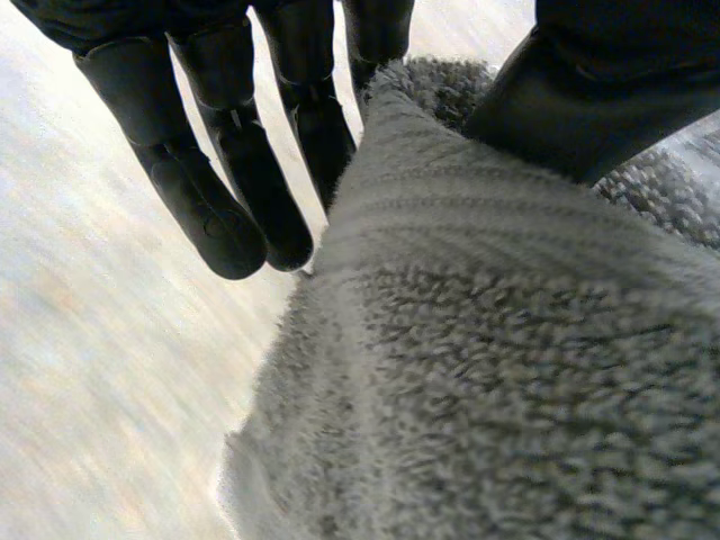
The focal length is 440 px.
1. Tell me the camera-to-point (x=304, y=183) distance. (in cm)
60.3
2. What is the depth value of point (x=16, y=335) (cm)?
47.7
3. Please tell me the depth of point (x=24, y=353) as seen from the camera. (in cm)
47.7
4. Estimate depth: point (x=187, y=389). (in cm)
52.5
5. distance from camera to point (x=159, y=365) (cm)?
51.8
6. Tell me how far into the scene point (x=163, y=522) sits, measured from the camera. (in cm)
50.0
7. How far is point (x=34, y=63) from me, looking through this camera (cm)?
50.9
